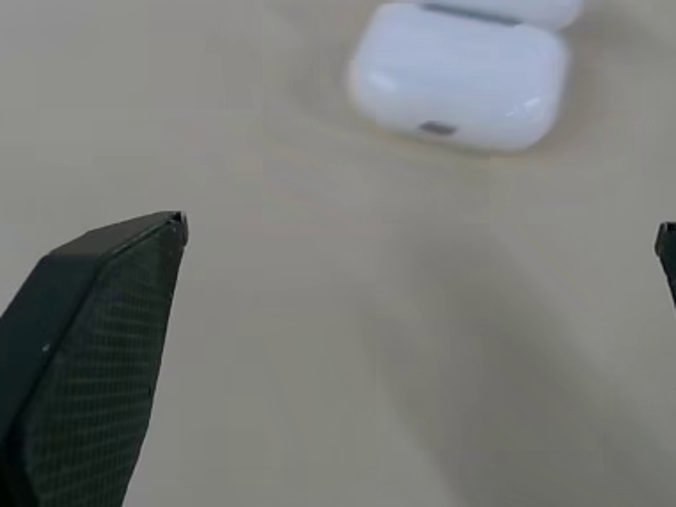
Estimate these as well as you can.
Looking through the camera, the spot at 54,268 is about 7.5 cm away.
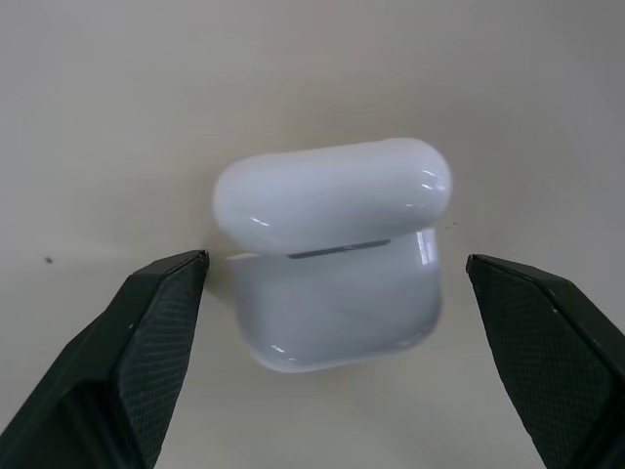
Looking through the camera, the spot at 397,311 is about 9.0 cm away.
